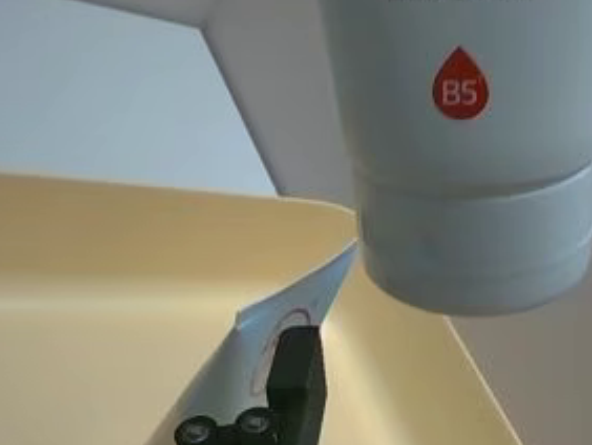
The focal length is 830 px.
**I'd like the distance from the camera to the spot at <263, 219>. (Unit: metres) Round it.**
Close to 0.51 metres.

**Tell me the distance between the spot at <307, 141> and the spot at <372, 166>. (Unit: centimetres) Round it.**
Just about 49 centimetres.

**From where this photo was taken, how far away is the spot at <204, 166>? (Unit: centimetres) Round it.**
Approximately 64 centimetres.

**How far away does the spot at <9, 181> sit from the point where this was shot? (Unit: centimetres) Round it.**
Approximately 43 centimetres.

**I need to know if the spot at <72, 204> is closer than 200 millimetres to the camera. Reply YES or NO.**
NO

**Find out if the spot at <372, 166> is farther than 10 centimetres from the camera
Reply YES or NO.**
YES

